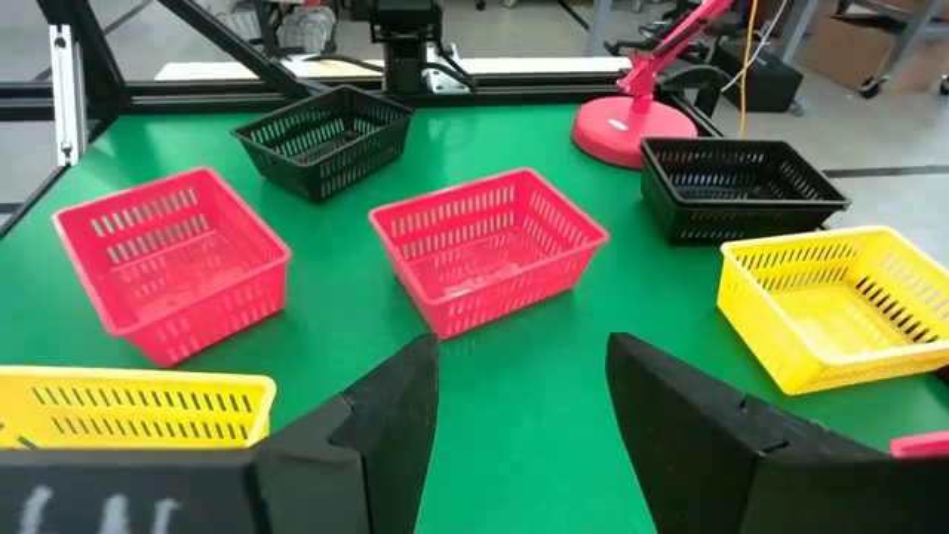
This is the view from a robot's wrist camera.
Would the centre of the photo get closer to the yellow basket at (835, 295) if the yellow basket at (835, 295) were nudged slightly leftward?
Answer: Yes
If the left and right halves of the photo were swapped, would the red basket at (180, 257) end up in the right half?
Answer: Yes
